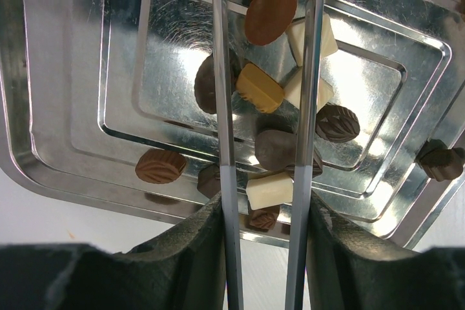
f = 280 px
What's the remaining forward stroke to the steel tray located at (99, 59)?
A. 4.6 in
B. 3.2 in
B. 3.2 in
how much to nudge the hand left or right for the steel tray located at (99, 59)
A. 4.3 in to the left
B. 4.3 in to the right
A. 4.3 in to the left
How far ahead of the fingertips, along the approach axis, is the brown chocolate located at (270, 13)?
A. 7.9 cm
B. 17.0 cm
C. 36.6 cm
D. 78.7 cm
A. 7.9 cm
